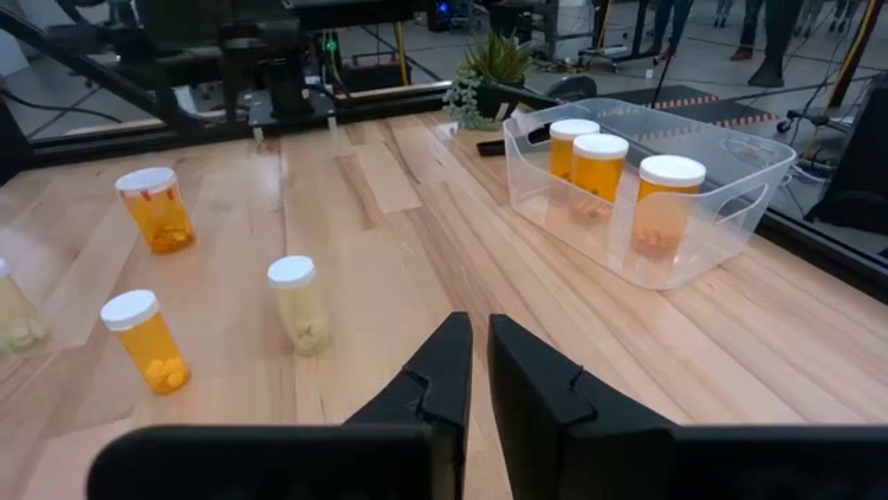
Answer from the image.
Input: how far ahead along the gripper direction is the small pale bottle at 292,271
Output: 6.0 inches.
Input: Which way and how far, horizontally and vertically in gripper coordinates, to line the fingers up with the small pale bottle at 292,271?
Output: Left 3.9 inches, then down 2.0 inches.
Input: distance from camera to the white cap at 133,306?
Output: 9.7 inches.
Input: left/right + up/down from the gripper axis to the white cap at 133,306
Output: Left 7.1 inches, then down 2.3 inches.
